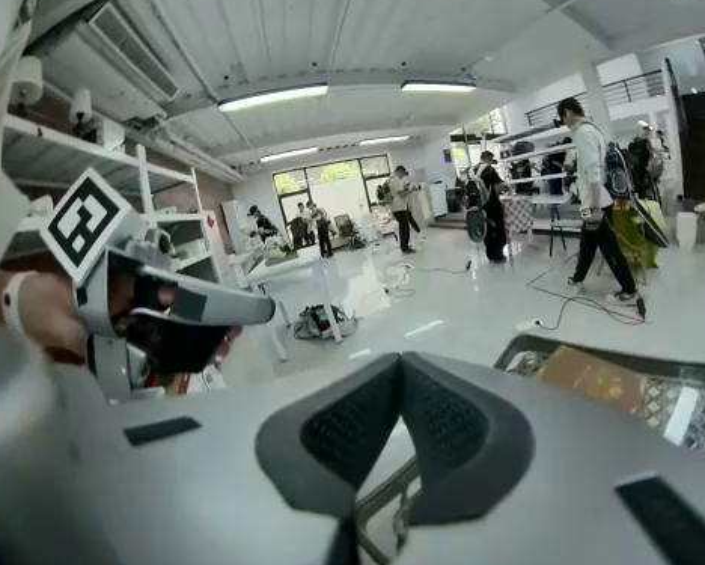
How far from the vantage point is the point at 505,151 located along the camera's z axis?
3023 millimetres

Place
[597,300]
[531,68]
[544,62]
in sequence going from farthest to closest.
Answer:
[531,68] → [544,62] → [597,300]

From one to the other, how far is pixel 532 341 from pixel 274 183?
17.913 feet

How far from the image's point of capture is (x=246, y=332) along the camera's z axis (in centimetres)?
270.2

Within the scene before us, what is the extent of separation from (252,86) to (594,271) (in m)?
4.277

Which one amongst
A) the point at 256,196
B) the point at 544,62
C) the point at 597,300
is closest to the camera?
the point at 597,300

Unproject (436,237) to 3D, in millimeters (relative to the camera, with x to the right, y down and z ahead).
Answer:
(1758, -934, 4497)

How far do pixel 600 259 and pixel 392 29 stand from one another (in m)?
3.291

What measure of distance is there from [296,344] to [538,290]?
234.6 cm

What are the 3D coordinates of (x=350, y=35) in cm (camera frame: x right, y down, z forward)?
(-16.6, -239.8, 147.6)

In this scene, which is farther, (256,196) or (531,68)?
(256,196)

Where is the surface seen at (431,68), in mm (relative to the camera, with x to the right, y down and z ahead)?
(949, -2884, 2108)

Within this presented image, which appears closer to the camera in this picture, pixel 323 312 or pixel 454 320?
pixel 454 320

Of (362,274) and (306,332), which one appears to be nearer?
(306,332)

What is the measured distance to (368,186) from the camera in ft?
16.084

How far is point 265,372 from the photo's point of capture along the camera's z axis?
6.202 feet

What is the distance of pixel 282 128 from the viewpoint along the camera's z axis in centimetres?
345.7

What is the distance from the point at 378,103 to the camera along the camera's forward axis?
2.972 metres

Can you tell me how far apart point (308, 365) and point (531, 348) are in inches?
65.44

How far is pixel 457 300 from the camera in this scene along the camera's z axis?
2068mm

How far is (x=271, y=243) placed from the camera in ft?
6.597

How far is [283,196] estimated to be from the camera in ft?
16.245

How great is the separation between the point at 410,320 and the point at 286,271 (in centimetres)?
114.1
